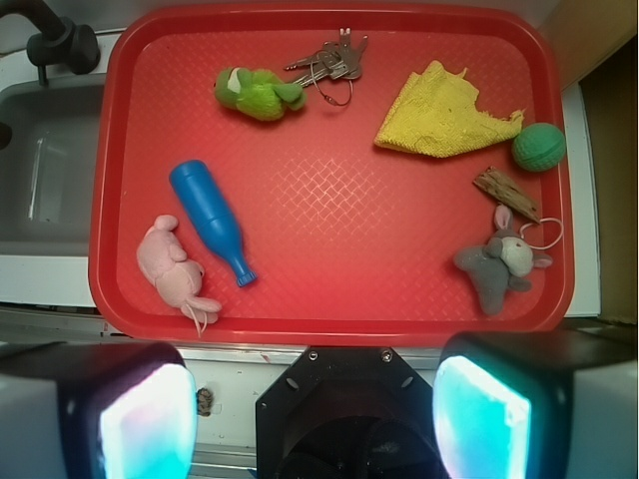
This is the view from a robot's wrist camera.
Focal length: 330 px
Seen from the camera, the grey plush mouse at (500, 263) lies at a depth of 0.260 meters.
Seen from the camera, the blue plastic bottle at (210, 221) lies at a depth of 0.266 meters.
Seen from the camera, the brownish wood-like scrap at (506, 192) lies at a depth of 0.276 meters.
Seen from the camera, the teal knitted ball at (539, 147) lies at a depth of 0.255 meters.
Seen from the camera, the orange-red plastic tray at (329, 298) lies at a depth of 0.285 meters.
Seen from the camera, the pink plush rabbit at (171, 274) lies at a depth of 0.265 meters.
